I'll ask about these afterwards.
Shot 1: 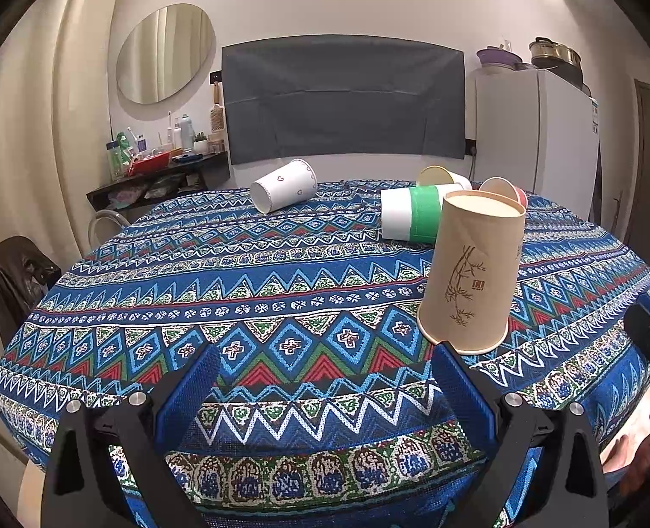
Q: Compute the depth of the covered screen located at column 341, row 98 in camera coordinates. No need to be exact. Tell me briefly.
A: Estimated at 40 inches.
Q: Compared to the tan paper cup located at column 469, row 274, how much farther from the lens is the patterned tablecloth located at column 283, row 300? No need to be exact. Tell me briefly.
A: Estimated 3 inches.
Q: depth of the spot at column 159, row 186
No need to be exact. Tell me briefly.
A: 36 inches from the camera.
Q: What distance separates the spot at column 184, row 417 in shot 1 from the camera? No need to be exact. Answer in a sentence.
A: The depth is 3 inches.
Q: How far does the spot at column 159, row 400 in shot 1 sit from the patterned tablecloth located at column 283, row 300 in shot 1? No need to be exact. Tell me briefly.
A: About 6 inches, straight-line.
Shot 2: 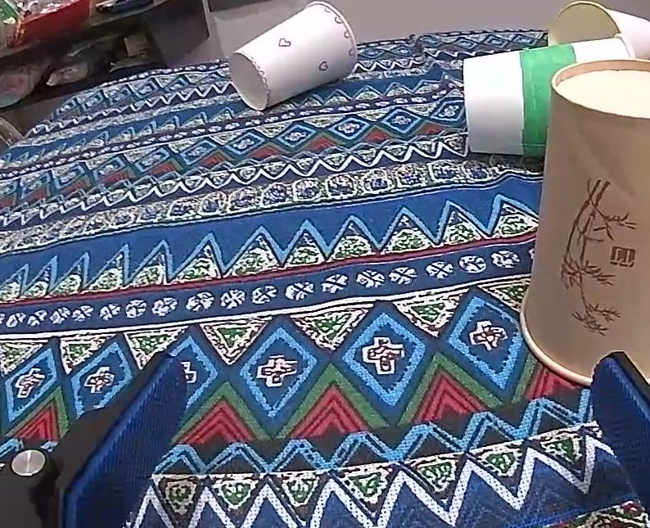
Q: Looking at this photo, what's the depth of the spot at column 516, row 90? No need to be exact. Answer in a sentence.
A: It's 9 inches away.
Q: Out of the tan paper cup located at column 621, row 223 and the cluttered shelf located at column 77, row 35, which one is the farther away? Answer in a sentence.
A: I think the cluttered shelf.
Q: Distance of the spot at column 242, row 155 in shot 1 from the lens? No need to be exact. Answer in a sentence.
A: I'd say 44 inches.
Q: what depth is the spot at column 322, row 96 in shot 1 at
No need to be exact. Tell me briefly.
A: Roughly 40 inches.
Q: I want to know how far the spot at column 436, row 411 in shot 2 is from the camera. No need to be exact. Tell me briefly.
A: Approximately 6 inches.
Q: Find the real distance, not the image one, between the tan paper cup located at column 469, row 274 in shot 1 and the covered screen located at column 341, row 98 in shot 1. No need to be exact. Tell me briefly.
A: Estimated: 46 inches.
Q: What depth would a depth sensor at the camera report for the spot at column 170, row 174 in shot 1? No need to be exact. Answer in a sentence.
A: I'd say 35 inches.
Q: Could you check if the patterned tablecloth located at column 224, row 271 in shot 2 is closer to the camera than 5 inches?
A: nope
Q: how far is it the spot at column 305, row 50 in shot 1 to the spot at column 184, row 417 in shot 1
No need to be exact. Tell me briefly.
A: Estimated: 51 inches.
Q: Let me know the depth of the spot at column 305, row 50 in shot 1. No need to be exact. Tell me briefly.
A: Maybe 35 inches.
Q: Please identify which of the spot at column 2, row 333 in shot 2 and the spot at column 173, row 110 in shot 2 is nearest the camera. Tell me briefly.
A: Looks like the spot at column 2, row 333 in shot 2.
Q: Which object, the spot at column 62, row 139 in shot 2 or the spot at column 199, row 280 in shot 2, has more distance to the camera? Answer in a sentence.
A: The spot at column 62, row 139 in shot 2 is deeper.
